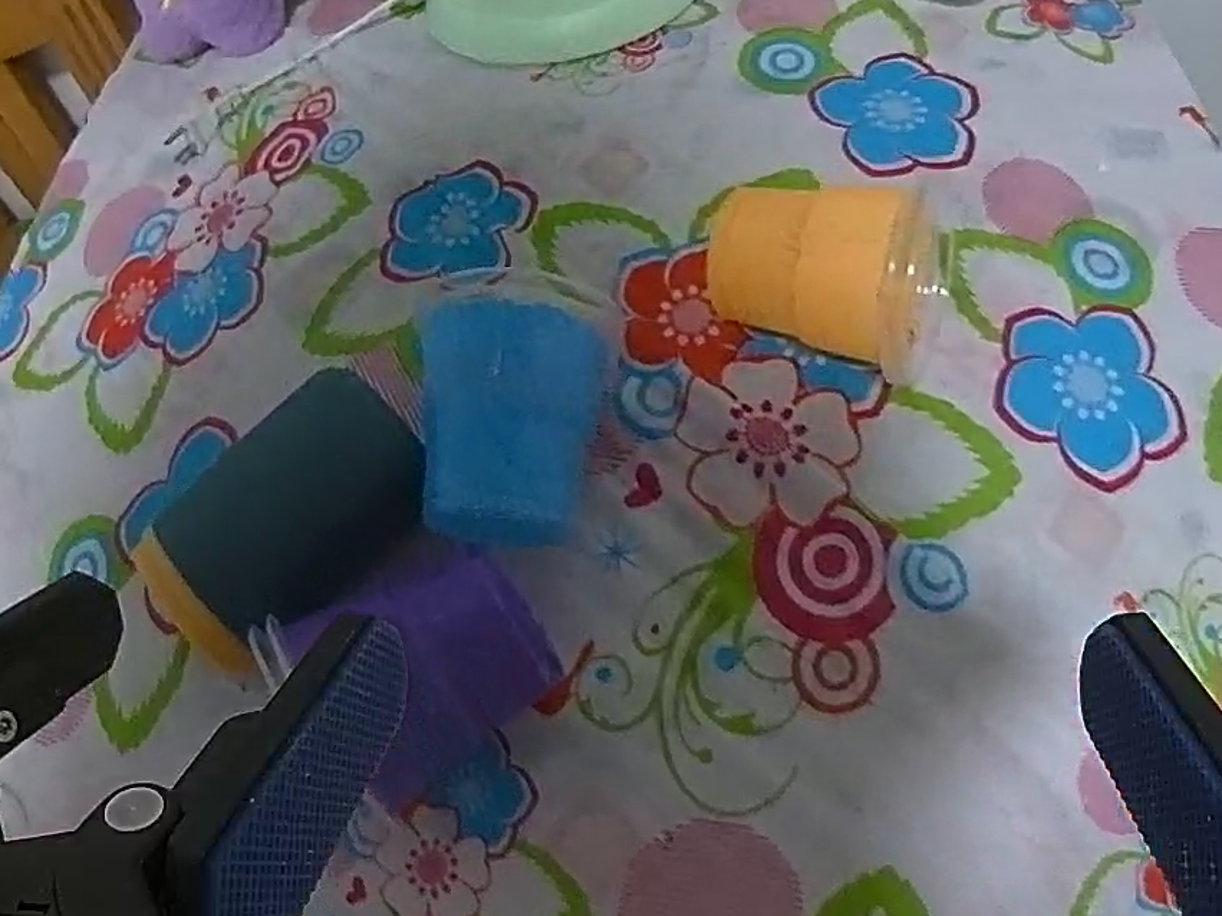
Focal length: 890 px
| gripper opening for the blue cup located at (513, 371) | 6.0 cm |
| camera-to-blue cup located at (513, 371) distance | 28.1 cm |
